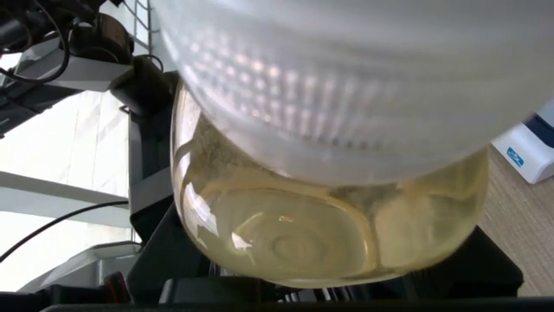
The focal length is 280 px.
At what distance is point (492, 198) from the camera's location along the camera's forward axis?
279 mm

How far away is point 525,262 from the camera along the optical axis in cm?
24.9

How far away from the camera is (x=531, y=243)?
252mm

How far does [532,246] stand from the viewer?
250 millimetres

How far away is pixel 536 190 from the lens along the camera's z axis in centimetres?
26.3

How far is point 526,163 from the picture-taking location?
0.240 m

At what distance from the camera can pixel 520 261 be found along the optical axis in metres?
0.250

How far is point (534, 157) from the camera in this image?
231mm

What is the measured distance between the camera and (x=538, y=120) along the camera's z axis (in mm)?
237
